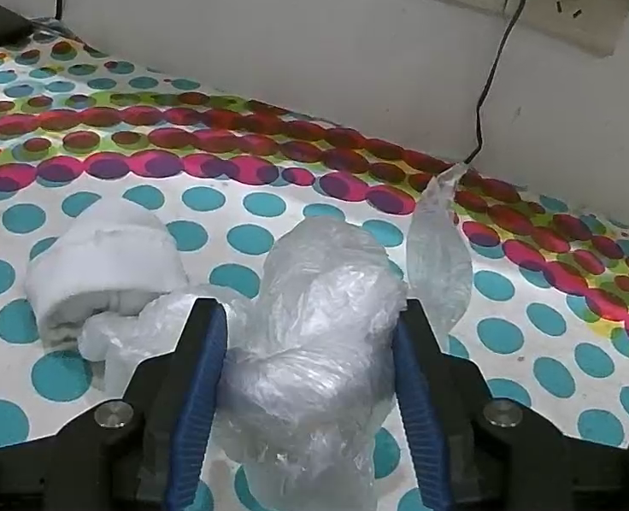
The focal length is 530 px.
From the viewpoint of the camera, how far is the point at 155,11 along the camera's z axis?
1.317 feet

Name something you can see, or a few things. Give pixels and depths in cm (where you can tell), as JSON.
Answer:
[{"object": "crumpled clear plastic bag", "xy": [316, 335]}, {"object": "white wad", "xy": [101, 266], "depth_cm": 18.1}]

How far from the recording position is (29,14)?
444mm

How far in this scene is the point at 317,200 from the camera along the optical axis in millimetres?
311

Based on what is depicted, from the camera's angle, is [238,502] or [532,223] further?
[532,223]

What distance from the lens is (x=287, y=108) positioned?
41.2 cm

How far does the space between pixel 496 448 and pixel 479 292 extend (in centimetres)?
20.2

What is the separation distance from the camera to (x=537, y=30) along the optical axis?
1.038 ft

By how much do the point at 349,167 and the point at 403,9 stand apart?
0.121 m

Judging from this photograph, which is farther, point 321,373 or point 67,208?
point 67,208

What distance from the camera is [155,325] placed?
0.554 ft

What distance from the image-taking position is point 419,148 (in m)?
0.395

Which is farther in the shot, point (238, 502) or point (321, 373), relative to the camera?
point (238, 502)

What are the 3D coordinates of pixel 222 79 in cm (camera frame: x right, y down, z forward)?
(-7.7, -14.5, 41.7)

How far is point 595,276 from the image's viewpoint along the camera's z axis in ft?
0.986

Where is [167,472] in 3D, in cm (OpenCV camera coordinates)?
(-2.1, 3.2, 7.0)

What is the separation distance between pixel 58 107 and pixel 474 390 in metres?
0.358

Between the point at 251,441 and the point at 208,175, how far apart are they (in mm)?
232
